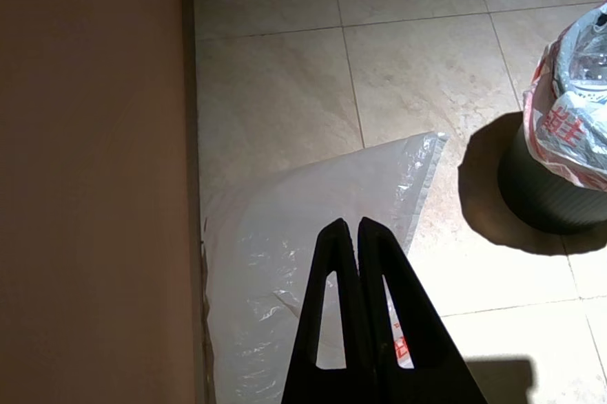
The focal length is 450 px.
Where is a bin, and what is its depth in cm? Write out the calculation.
Pixel: (546, 200)
Opposite edges: (500, 160), (601, 222)
Apparent size = sqrt((601 - 500)^2 + (222 - 160)^2) = 119 px
Real size: about 18.5 cm
Depth = focal length * real size / apparent size = 450 * 18.5 / 119 = 70.0 cm
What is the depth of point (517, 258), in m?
0.750
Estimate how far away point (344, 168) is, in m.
0.538
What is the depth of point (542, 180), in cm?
64.9
